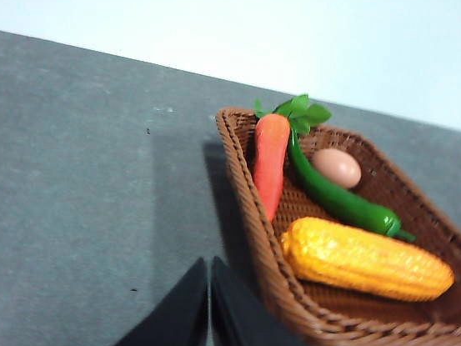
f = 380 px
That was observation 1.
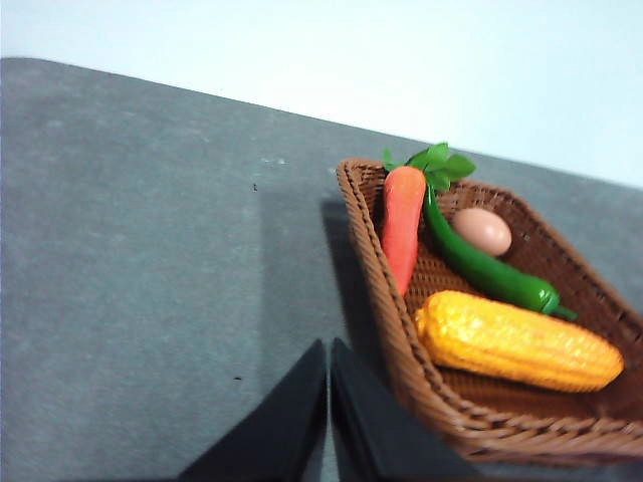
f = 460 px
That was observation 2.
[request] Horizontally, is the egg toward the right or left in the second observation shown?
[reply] right
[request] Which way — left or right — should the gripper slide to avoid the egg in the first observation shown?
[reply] left
